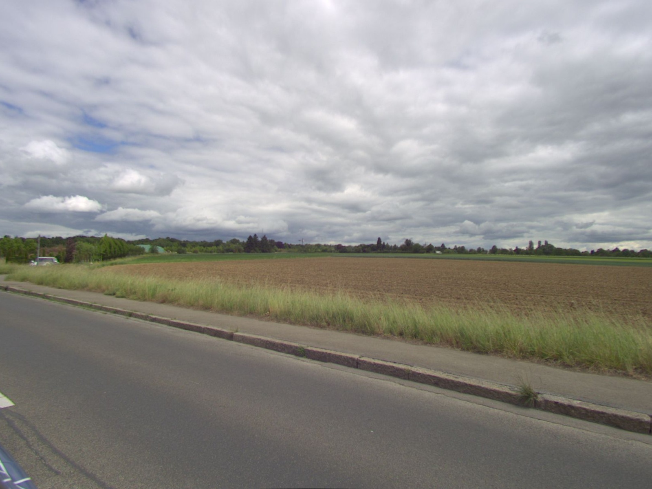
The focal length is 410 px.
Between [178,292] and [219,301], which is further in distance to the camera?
[178,292]

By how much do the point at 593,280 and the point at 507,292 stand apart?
2217cm

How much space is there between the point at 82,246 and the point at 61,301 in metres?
60.0

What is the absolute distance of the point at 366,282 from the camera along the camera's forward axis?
3706 cm

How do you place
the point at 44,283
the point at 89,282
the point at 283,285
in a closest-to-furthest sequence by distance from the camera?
the point at 89,282
the point at 44,283
the point at 283,285

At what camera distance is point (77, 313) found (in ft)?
34.8

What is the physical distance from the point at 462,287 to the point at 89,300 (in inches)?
1098

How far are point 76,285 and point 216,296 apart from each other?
979 centimetres

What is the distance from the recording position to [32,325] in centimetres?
858

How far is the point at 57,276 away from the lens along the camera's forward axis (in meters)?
19.8

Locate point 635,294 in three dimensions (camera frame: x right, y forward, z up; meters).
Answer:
(22.19, 30.02, -3.50)

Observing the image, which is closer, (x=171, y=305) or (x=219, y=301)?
(x=219, y=301)

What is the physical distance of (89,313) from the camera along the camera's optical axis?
35.7 feet

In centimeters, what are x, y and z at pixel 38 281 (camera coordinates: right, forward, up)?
(-1455, 2009, -184)

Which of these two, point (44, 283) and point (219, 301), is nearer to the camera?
point (219, 301)

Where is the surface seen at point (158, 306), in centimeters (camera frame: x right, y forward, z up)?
(-490, 1172, -177)

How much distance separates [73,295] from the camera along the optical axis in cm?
1477

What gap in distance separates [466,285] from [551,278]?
17666 mm

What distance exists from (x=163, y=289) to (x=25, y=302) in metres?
4.97

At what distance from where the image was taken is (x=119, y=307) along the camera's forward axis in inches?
445

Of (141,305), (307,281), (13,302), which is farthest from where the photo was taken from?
(307,281)

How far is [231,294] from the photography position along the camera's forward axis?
11.3m

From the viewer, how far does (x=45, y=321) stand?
369 inches
